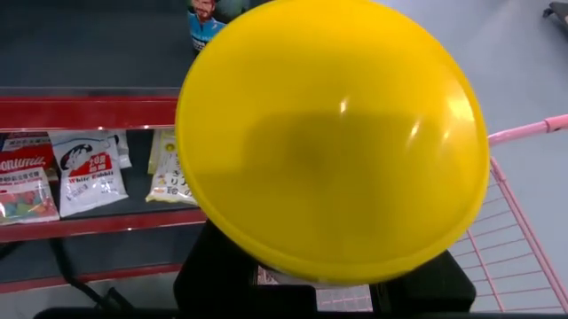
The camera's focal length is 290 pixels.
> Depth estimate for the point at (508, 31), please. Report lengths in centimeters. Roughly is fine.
About 221 centimeters.
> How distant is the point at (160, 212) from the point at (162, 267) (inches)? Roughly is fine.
Approximately 17 inches.
